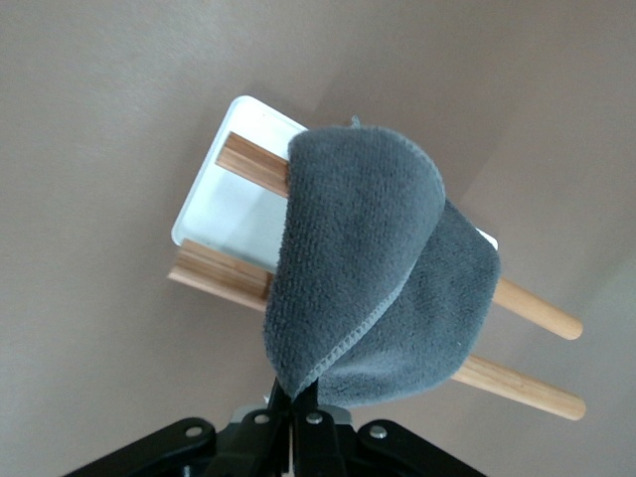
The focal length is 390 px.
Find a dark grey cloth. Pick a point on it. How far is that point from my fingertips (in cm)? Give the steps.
Where the fingertips would meet: pixel (296, 388), depth ≈ 16.4 cm
Dark grey cloth: pixel (365, 208), depth ≈ 14.8 cm
Ahead = object depth − fingertip depth = 14.8 − 16.4 = -1.6 cm
Right of the fingertips ≈ 2.7 cm
Down from the fingertips ≈ -7.6 cm
Total distance = √(ahead² + right² + down²) = √((-1.6)² + 2.7² + (-7.6)²) = 8.2 cm
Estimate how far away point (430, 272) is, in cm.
16.9
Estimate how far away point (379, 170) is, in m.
0.153
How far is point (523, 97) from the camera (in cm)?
29.7
